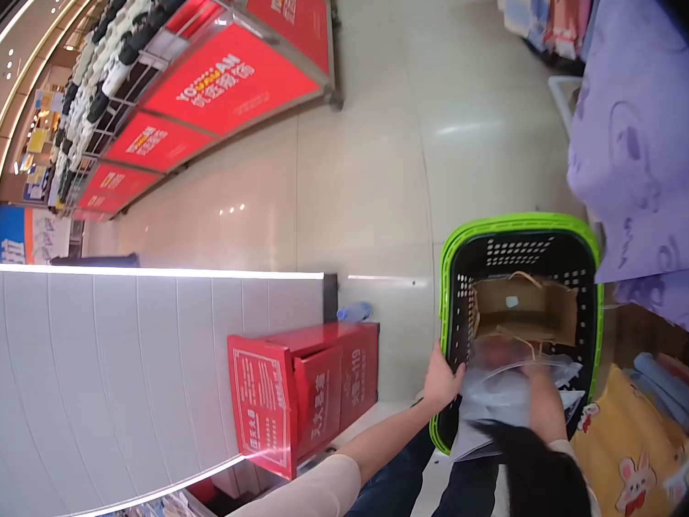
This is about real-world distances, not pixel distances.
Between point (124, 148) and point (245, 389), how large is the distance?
5.575ft

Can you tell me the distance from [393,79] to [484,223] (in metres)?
1.010

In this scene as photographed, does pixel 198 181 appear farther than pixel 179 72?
Yes

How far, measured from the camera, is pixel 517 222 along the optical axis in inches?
18.73

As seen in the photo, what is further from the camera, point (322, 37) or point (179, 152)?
point (179, 152)

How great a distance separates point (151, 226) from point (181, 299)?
2.151 m

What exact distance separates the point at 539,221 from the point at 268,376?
67.3 centimetres

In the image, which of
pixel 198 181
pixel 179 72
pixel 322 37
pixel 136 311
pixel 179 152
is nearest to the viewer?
pixel 136 311

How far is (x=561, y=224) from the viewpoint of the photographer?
0.442m

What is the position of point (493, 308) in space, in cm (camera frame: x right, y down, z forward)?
(48.3, 15.4, 80.6)

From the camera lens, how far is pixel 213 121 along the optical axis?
1.245 metres

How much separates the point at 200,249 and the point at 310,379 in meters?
1.461

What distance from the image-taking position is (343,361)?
789 millimetres

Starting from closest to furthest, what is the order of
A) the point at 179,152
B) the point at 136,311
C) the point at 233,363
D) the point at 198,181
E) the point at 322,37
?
the point at 136,311 < the point at 233,363 < the point at 322,37 < the point at 179,152 < the point at 198,181

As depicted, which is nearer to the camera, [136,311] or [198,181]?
[136,311]

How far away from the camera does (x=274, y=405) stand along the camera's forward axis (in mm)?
583

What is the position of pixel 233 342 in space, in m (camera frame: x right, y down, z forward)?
(-0.273, 0.209, 0.635)

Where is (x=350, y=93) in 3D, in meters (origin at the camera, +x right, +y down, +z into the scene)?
(0.045, -0.810, 1.212)

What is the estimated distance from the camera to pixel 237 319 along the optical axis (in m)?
0.694

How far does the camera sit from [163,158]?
155.1 cm

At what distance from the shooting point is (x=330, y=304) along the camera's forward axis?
109.7 cm

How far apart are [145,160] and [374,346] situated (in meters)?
1.888

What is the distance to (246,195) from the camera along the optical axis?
1.457 meters
